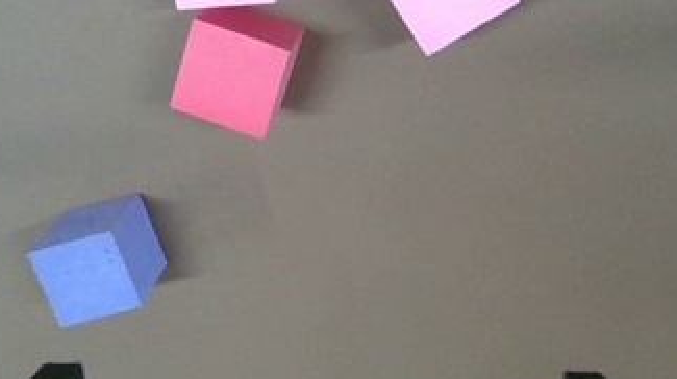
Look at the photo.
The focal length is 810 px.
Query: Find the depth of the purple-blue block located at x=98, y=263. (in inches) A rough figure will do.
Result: ~21 inches
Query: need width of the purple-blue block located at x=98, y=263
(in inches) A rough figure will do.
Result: ~3 inches
